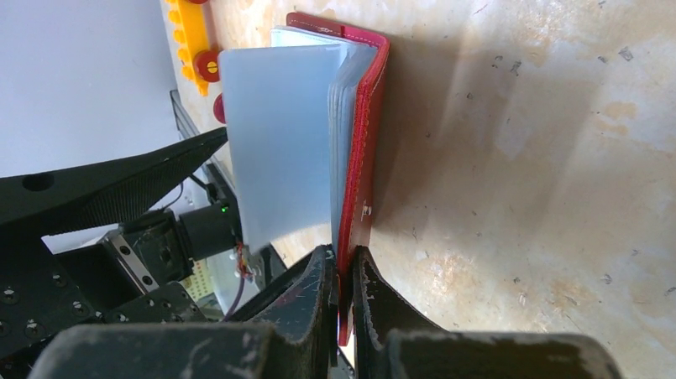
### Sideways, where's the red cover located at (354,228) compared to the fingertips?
0.3 centimetres to the right or so.

